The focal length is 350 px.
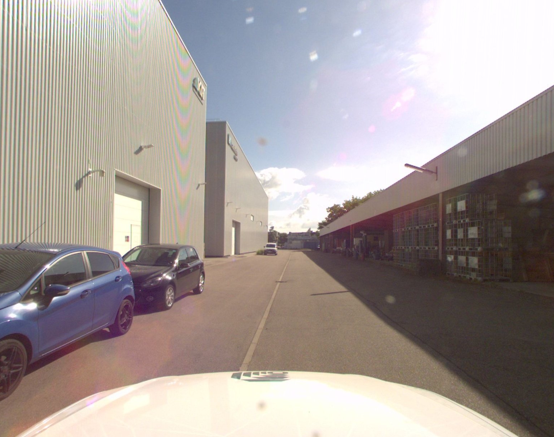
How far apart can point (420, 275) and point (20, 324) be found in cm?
1623

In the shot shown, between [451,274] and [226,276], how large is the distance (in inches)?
403

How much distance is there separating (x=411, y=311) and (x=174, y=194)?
16.8 m

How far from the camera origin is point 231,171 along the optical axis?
4086 centimetres

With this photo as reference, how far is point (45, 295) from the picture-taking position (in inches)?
143

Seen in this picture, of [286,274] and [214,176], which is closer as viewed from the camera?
[286,274]

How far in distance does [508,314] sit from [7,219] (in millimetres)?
11966

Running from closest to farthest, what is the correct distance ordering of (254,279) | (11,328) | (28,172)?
1. (11,328)
2. (28,172)
3. (254,279)

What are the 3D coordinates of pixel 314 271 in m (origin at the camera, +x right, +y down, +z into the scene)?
(2.08, 3.01, 19.99)

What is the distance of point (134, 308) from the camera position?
227 inches

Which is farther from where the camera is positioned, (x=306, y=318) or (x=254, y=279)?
(x=254, y=279)

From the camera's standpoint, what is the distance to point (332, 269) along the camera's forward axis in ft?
66.6

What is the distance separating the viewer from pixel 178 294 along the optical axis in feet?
27.1

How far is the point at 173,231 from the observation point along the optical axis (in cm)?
2091

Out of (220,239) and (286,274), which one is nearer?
(286,274)

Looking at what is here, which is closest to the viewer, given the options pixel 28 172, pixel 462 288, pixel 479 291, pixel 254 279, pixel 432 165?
pixel 28 172

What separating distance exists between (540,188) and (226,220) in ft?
86.5

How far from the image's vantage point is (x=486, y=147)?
1333 centimetres

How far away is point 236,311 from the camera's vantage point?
802 cm

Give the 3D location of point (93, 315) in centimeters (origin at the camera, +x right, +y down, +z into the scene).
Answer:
(-253, 132, 456)

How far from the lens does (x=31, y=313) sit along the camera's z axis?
343 cm

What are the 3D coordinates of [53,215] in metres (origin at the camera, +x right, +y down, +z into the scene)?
(-6.92, -0.09, 10.34)

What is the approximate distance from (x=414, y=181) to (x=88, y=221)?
56.7ft
